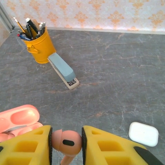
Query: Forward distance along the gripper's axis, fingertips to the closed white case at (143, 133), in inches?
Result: Roughly 6.0 in ahead of the tips.
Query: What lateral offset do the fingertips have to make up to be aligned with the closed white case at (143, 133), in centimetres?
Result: That's 17.2 cm right.
